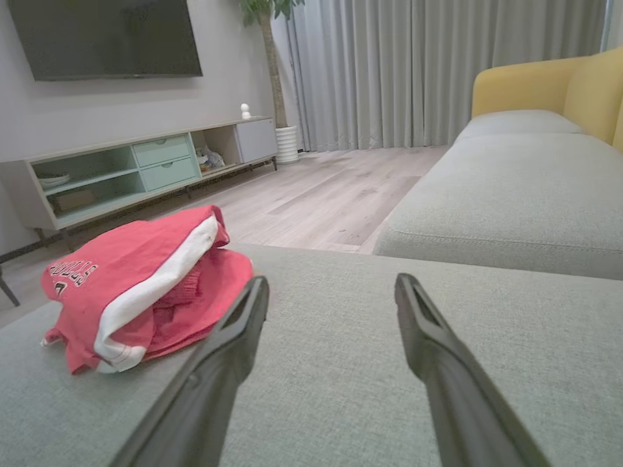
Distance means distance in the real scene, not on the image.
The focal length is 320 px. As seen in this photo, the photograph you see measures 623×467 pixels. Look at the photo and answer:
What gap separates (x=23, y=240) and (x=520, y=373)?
234.5 centimetres

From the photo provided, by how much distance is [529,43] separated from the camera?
106.64 inches

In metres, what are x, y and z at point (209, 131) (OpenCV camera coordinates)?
(-0.839, -0.844, 2.768)

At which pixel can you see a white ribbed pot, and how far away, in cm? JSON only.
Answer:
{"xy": [285, 143], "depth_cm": 329.8}

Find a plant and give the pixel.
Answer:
(264,9)

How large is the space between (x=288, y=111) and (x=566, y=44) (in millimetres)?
2622

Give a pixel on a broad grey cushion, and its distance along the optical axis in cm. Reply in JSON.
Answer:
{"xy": [495, 364], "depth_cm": 20.9}

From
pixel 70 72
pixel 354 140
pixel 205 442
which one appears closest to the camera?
pixel 205 442

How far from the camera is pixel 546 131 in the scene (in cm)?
133.0

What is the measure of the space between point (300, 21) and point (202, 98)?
63.90 inches

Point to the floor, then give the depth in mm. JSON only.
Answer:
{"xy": [333, 194], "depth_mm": 2100}

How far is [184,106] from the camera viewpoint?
2612 mm

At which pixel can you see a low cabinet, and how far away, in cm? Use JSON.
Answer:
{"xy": [137, 168], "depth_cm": 201.4}

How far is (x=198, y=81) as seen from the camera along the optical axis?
2704mm

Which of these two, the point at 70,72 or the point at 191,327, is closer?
the point at 191,327

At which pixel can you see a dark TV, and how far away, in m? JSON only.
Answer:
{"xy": [106, 35], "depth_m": 2.020}

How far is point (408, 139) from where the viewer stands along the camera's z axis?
3.47 metres

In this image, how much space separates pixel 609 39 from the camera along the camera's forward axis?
2.26 metres

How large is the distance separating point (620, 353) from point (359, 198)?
1.77 m

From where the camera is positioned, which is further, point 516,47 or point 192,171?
point 516,47

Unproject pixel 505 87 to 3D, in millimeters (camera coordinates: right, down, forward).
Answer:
(1431, -1074, 2345)

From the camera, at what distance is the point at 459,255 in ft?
1.74

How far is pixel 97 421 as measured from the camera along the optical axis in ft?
0.74
